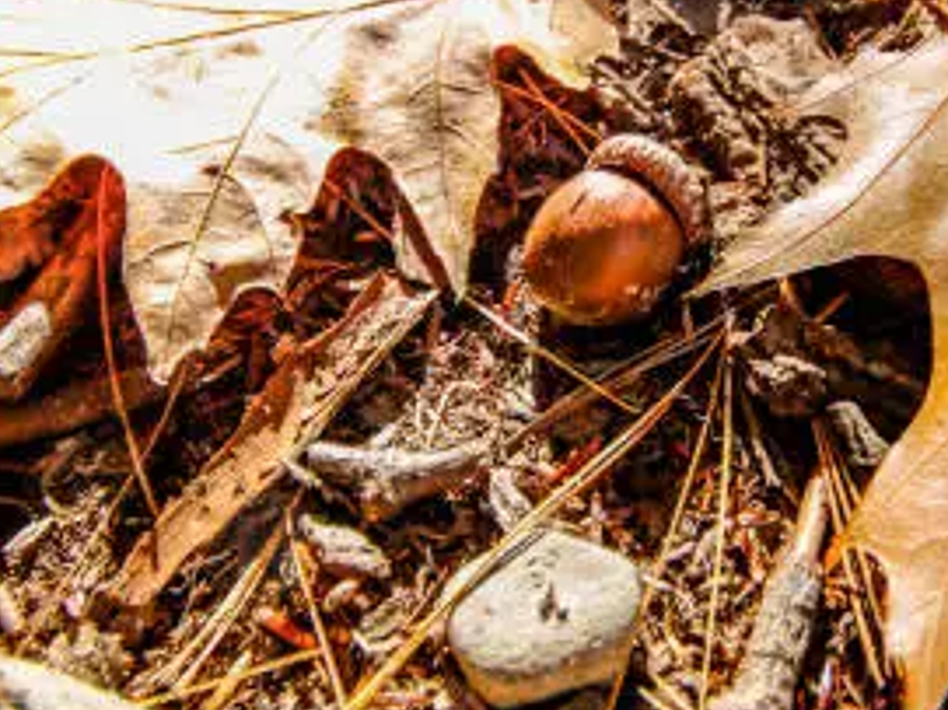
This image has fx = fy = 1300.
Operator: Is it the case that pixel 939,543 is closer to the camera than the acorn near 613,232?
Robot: Yes.
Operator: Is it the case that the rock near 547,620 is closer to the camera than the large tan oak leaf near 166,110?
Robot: Yes.
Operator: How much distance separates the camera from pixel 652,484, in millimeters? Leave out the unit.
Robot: 142
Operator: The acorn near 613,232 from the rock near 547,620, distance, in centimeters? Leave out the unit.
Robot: 4.2
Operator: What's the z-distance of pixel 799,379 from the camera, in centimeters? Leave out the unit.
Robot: 14.1
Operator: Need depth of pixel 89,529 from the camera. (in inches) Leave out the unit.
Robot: 5.5
